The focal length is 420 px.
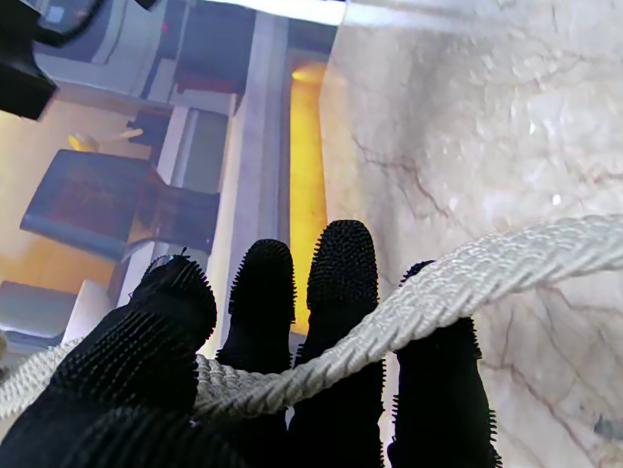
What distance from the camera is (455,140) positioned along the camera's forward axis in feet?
1.15

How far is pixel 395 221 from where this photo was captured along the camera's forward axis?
433mm

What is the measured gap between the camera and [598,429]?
20.0 centimetres

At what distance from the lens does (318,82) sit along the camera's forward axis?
0.87 m

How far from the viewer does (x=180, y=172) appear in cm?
63.2

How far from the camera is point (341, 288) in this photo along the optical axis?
0.12m

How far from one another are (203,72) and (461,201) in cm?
64.1

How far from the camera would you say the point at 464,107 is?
345mm

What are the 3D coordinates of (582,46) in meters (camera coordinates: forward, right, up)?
(0.247, 0.132, 0.093)

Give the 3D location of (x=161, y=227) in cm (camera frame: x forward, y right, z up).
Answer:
(55.7, -20.7, 1.0)

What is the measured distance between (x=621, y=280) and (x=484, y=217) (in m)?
0.10

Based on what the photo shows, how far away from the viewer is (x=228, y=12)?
91.1cm

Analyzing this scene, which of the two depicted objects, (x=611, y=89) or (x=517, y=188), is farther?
(x=517, y=188)

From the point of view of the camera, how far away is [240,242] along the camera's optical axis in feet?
1.92

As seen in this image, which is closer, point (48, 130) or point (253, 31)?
point (48, 130)

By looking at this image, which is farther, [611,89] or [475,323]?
[475,323]

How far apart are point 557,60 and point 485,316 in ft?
0.48

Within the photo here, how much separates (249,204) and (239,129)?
0.574 ft

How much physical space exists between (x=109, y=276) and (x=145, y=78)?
0.44 meters

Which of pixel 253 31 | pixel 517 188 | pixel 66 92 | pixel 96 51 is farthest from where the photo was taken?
pixel 253 31

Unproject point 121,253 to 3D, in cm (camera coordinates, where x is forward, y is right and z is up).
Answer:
(50.8, -24.4, -2.4)

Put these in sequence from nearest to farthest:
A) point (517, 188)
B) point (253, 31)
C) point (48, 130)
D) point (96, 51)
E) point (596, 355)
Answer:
point (596, 355) < point (517, 188) < point (48, 130) < point (96, 51) < point (253, 31)

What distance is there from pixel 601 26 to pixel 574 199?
0.273 feet
